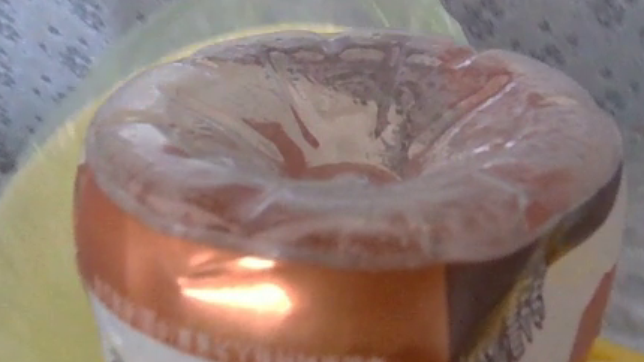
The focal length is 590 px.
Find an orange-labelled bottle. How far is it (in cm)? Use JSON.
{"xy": [351, 277], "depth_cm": 4.5}
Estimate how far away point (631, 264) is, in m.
0.521
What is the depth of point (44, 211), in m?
0.339
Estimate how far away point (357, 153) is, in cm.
8.8
